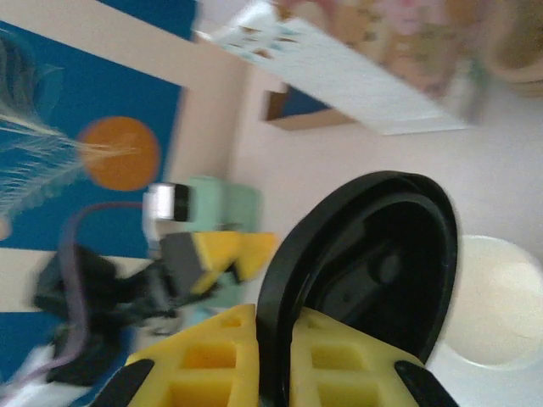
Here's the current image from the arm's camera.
Operator: the depth at the round black lid at <373, 254>?
Robot: 12.5 cm.
Operator: Taking the cup at <496, 305> as the reference, how far behind it is pixel <310, 184> in depth?
Robot: 24.9 cm.
Operator: I'd like the distance from the camera to pixel <70, 124>.
Robot: 66.9 cm.
Operator: What distance separates pixel <96, 277> from the camera?
Robot: 33.0 cm.
Operator: What's the depth to pixel <381, 121>?
Robot: 37.4 cm.
Operator: Of the two, pixel <41, 134> and pixel <426, 54>, which is closest to the camera?
Robot: Pixel <426, 54>.
Operator: Estimate the distance from the camera to pixel <109, 321>.
Robot: 35.4 cm.
Operator: How much distance lies between the round black lid at <373, 254> and the cup at <496, 305>, point to point?
Robot: 24.8 cm.
